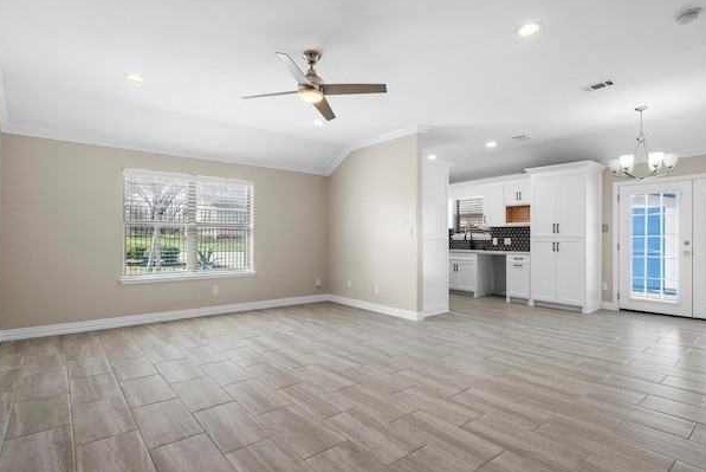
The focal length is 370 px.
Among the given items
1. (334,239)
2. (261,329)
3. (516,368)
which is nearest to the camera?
(516,368)

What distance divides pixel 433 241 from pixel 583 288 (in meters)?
2.56

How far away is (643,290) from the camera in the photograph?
5.90m

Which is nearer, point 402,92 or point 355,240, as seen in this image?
point 402,92

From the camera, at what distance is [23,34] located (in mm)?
2861

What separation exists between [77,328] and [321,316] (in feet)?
10.4

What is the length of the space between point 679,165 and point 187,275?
25.0 ft

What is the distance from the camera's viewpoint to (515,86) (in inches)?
152

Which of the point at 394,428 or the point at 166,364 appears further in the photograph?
the point at 166,364

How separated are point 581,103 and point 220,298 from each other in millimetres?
5617

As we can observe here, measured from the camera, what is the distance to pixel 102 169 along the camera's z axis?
4.90m

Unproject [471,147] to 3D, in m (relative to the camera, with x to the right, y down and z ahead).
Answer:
(2.03, -1.52, 6.35)

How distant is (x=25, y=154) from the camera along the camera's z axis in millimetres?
4404

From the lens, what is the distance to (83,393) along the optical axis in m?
2.83

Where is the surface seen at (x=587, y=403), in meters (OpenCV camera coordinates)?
(1.68, 1.21, 2.65)

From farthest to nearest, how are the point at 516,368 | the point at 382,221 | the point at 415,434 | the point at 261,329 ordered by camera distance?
the point at 382,221, the point at 261,329, the point at 516,368, the point at 415,434

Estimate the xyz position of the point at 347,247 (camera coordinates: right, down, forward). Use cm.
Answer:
(-11, 21, 660)

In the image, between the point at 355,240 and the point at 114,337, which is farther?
the point at 355,240

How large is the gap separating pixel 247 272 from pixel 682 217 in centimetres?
678

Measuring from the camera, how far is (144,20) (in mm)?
2660

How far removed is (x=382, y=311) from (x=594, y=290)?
3552mm

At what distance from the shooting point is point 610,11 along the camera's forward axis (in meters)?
2.57

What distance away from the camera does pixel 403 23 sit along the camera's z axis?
2.71 metres
